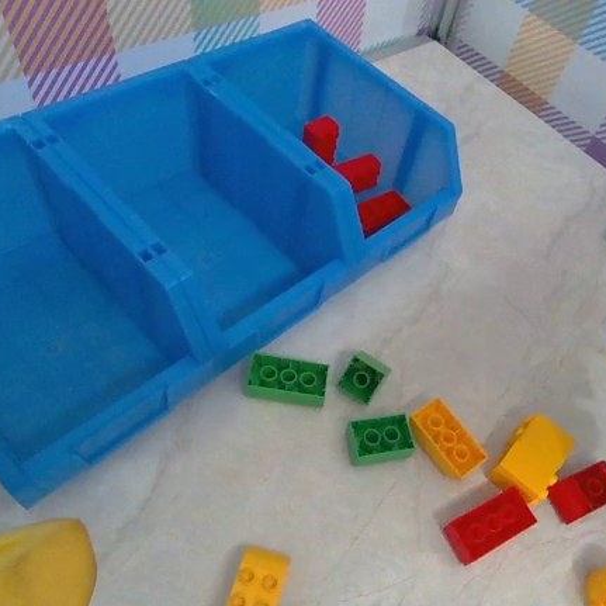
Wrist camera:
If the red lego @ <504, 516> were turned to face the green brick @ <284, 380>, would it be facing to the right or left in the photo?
left
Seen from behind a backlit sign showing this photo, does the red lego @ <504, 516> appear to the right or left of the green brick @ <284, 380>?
left
